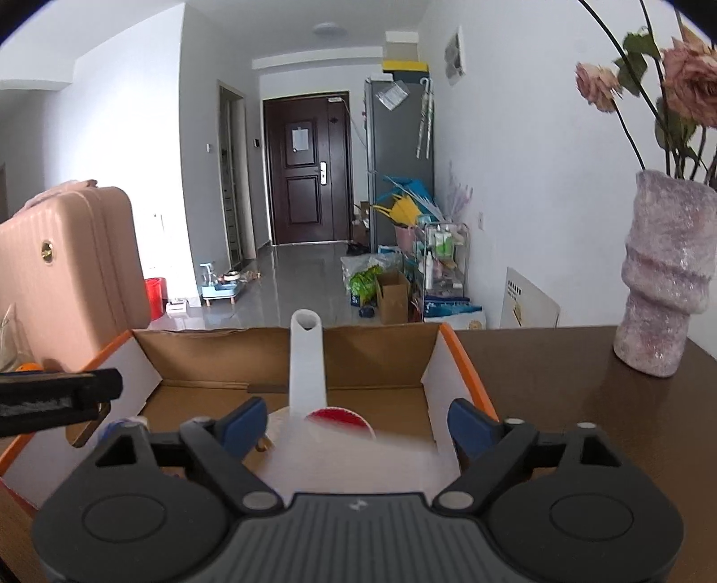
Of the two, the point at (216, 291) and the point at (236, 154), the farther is the point at (236, 154).
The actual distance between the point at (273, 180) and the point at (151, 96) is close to 2.45 metres.
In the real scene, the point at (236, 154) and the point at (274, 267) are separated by 1.46 metres, point to point.
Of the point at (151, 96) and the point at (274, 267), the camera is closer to the point at (151, 96).
